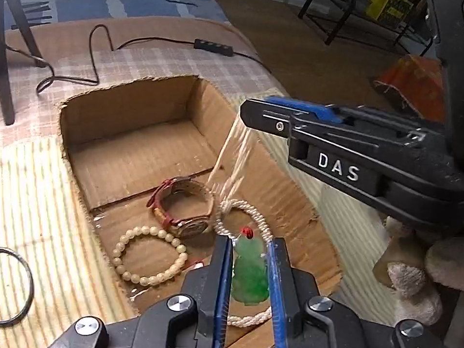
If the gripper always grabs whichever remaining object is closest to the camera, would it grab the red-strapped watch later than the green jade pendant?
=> Yes
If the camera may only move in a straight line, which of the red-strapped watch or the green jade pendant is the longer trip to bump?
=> The red-strapped watch
